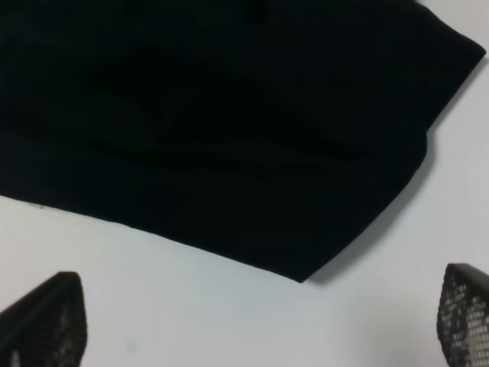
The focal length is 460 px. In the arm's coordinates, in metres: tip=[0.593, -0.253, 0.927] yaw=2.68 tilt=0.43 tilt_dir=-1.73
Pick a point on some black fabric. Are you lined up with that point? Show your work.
Black fabric: at (243, 130)
Spot straight below the gripper: (278, 235)
Error right in the image: about -0.024 m
Error up in the image: about 0.068 m
Image right, in the arm's axes = (cos(yaw), sin(yaw)) = (cos(2.68), sin(2.68)) = (-0.895, 0.445)
Image up, in the arm's axes = (-sin(yaw), cos(yaw)) = (-0.445, -0.895)
Move = error right * image right + error up * image up = -0.024 * (-0.895, 0.445) + 0.068 * (-0.445, -0.895) = (-0.009, -0.072) m
Target = tip + move = (0.593, -0.253) + (-0.009, -0.072) = (0.584, -0.325) m
Distance to move = sqrt((-0.009)^2 + (-0.072)^2) = 0.073 m
Lined up (within 0.02 m)? 0.073 >= 0.02, so no
